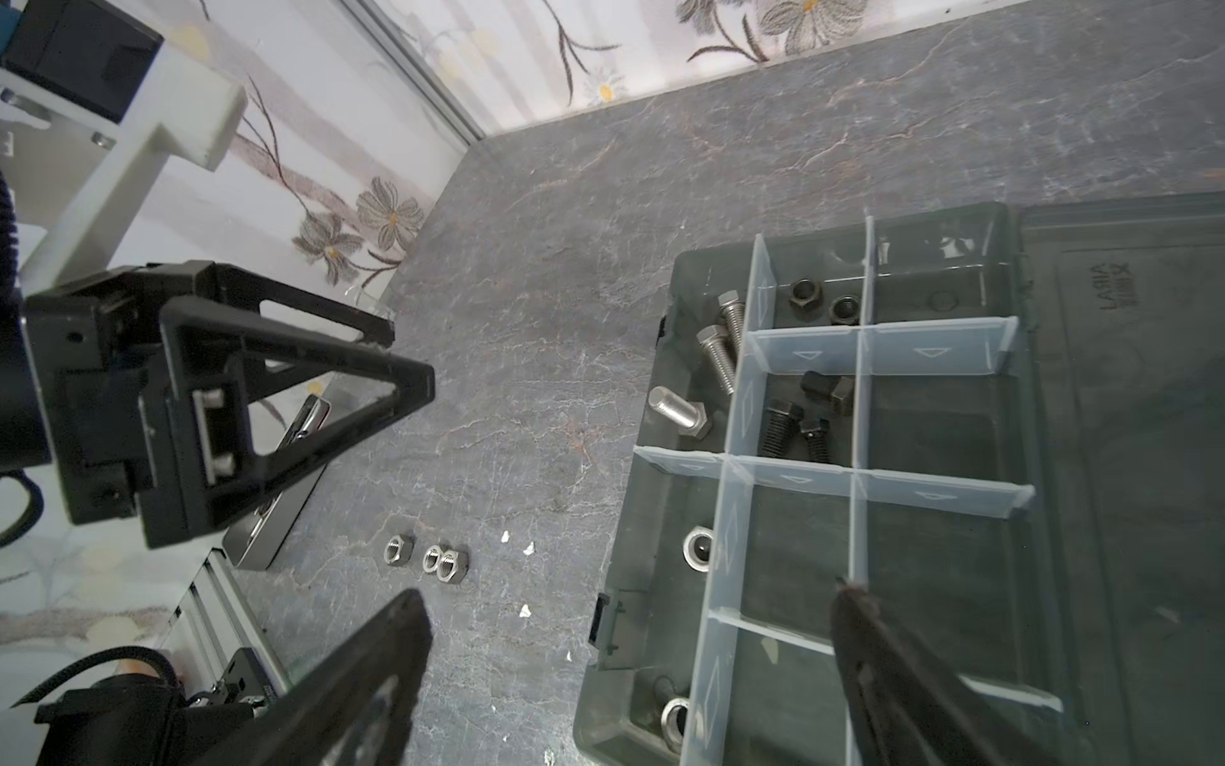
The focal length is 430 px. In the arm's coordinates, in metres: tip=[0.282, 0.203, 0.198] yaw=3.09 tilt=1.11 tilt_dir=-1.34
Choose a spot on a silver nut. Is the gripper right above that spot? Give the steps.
Silver nut: pixel (453, 565)
Spot straight below the gripper: (795, 649)
Gap right in the image: about -0.262 m
Gap up in the image: about 0.058 m
Image right, in the arm's axes = (cos(yaw), sin(yaw)) = (cos(3.09), sin(3.09)) = (-0.999, 0.052)
Image up, in the arm's axes = (-sin(yaw), cos(yaw)) = (-0.052, -0.999)
Move = gap right * image right + gap up * image up = -0.262 * (-0.999, 0.052) + 0.058 * (-0.052, -0.999) = (0.259, -0.072) m
Target = tip + move = (0.282, 0.203) + (0.259, -0.072) = (0.541, 0.131) m
Length of the move = sqrt(0.259^2 + (-0.072)^2) = 0.269 m
Lined up (within 0.02 m)? 0.269 >= 0.02, so no
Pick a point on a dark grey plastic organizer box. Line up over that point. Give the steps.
Dark grey plastic organizer box: pixel (925, 517)
Spot straight below the gripper: (795, 649)
Gap right in the image: about 0.076 m
Gap up in the image: about 0.054 m
Image right, in the arm's axes = (cos(yaw), sin(yaw)) = (cos(3.09), sin(3.09)) = (-0.999, 0.052)
Image up, in the arm's axes = (-sin(yaw), cos(yaw)) = (-0.052, -0.999)
Move = gap right * image right + gap up * image up = 0.076 * (-0.999, 0.052) + 0.054 * (-0.052, -0.999) = (-0.079, -0.050) m
Target = tip + move = (0.282, 0.203) + (-0.079, -0.050) = (0.203, 0.153) m
Length of the move = sqrt((-0.079)^2 + (-0.050)^2) = 0.093 m
Already lined up (within 0.02 m)? 0.093 >= 0.02, so no
